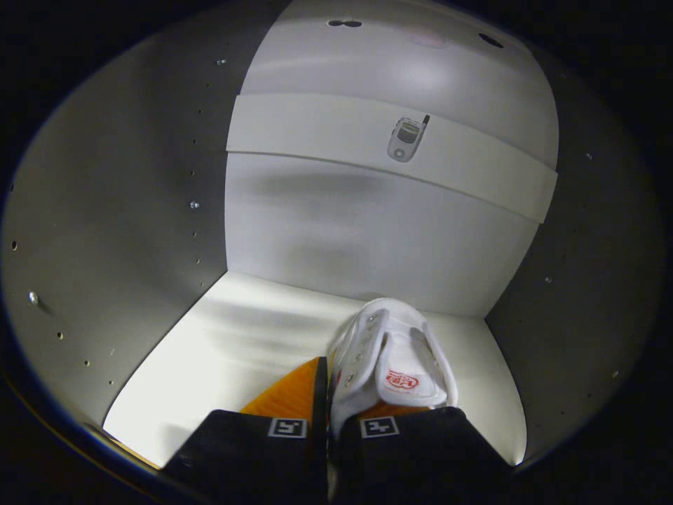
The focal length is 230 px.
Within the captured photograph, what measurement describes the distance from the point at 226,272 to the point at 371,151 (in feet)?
0.683

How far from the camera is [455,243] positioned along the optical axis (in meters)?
0.209

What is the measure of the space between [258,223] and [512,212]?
263 mm

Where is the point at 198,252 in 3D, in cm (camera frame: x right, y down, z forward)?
(-12.9, -0.1, 18.7)

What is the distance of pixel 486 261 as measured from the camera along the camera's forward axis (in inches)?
8.44

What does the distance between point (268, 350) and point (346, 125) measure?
21.8cm

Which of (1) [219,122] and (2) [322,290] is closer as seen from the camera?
(1) [219,122]

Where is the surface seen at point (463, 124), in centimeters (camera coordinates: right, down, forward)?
(11.4, -13.5, 15.4)

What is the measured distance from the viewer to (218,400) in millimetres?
101

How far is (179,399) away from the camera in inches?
3.52

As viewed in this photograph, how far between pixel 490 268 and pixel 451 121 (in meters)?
0.182

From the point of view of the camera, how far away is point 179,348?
0.128 meters

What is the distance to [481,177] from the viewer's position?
17.5 cm

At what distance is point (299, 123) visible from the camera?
0.559 ft

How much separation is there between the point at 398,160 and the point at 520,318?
0.231 m

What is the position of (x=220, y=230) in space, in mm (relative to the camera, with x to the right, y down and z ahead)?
(-120, -27, 216)

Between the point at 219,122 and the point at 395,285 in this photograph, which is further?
the point at 395,285

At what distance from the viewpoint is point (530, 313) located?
0.562 ft

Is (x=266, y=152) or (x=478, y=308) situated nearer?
(x=266, y=152)

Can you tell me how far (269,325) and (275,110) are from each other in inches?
8.59

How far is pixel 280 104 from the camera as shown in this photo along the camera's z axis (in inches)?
6.34
